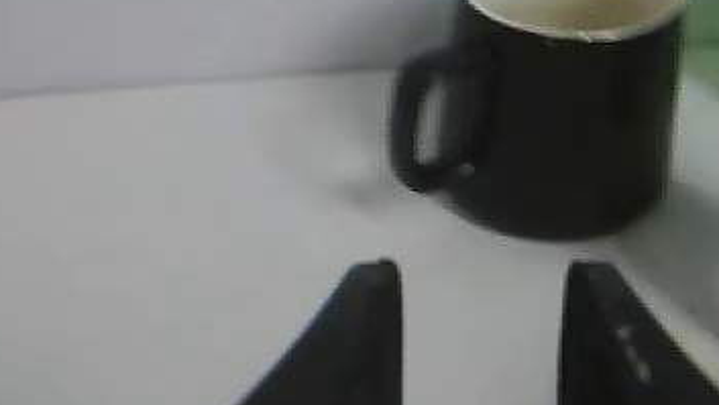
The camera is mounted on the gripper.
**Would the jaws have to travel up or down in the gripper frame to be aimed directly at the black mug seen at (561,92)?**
down

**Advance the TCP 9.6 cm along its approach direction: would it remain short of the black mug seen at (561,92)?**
yep

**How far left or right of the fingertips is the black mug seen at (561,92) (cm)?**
right by 3.0 cm

